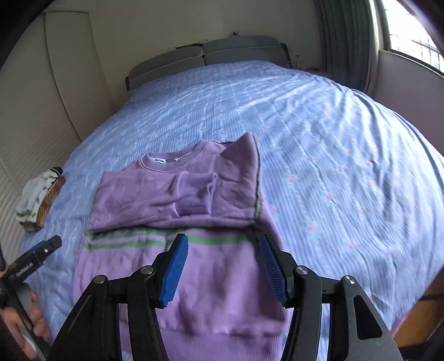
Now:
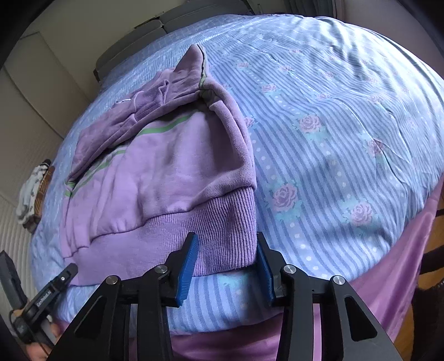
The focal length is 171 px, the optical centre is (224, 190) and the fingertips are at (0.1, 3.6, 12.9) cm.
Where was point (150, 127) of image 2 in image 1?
[195, 234]
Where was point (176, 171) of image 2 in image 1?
[226, 307]
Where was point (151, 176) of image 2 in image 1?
[197, 294]
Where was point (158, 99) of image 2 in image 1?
[206, 202]
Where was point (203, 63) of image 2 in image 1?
[258, 173]
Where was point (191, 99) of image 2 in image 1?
[243, 226]
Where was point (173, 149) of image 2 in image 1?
[223, 283]
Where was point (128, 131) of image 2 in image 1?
[167, 222]
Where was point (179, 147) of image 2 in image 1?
[230, 286]
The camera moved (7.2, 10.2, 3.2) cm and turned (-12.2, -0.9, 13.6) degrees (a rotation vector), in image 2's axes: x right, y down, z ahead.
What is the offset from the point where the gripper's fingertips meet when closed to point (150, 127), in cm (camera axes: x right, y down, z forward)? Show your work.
Same point in image 1: (195, 234)
Lens distortion: too large to triangulate
Depth by eye ~ 19.8 cm
Right of the camera ~ -9.6 cm
Down from the camera ~ -8.3 cm
Offset = (right, down, depth) - fingertips = (-9.6, -8.3, 19.8) - (0.1, 3.6, 12.9) = (-9.7, -11.9, 6.9) cm
Between the fingers? no
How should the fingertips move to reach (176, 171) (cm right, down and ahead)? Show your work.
Same point in image 1: (226, 307)
Lens distortion: too large to triangulate
Depth by eye ~ 13.9 cm
Right of the camera = (x - centre x) * depth / focal length = (176 - 224) * 13.9 / 171 = -3.9 cm
Down from the camera = (y - centre y) * depth / focal length = (171 - 190) * 13.9 / 171 = -1.5 cm
Offset = (right, down, depth) - fingertips = (-3.9, -1.5, 13.9) - (0.1, 3.6, 12.9) = (-4.0, -5.1, 1.0) cm
Between the fingers? no
